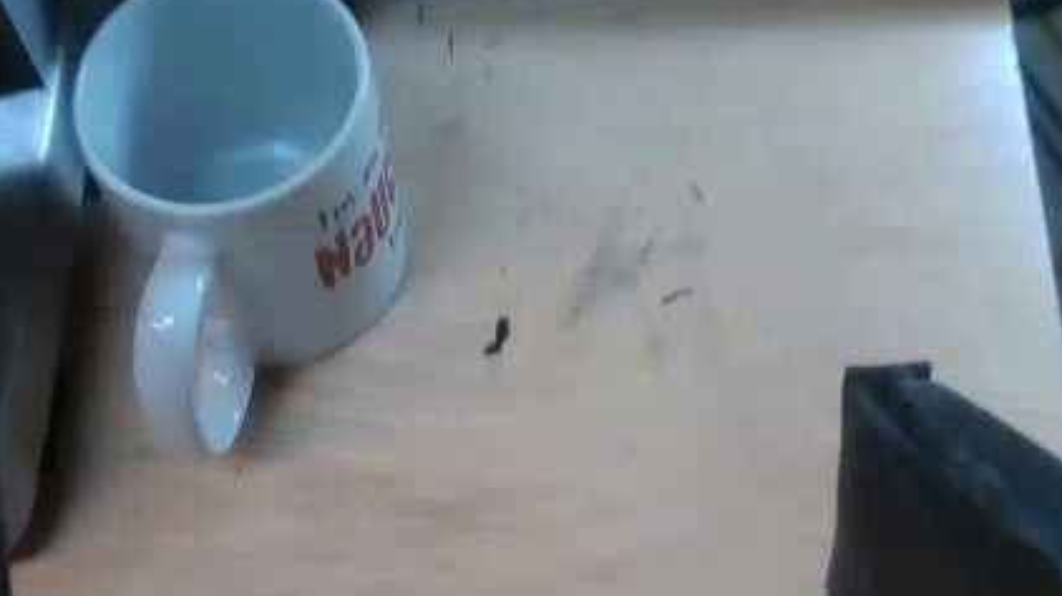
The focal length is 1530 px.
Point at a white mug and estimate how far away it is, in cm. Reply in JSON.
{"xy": [230, 109], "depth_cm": 46.0}
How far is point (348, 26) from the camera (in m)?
0.42
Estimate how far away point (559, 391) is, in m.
0.46
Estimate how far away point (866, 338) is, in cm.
45.3
